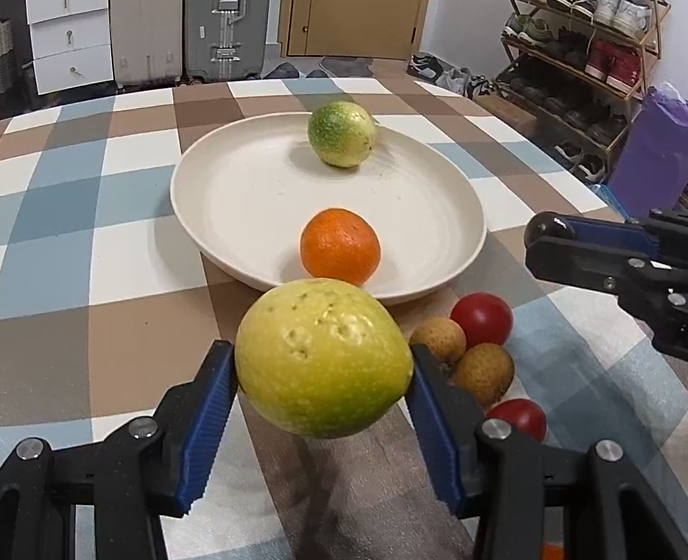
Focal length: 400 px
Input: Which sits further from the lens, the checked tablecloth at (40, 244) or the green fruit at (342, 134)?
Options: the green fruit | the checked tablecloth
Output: the green fruit
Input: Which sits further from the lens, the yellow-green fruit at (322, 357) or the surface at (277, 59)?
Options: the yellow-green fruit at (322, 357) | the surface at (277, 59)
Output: the surface at (277, 59)
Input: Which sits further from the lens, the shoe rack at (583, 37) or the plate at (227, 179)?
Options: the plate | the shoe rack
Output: the shoe rack
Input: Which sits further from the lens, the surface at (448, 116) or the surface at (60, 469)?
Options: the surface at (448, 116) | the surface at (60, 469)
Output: the surface at (448, 116)
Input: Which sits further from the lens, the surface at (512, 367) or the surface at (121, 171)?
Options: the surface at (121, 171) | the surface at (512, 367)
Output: the surface at (121, 171)
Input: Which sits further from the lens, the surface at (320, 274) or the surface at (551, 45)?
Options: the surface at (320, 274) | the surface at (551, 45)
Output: the surface at (551, 45)
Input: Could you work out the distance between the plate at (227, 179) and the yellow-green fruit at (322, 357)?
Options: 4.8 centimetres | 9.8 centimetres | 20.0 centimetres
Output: 20.0 centimetres
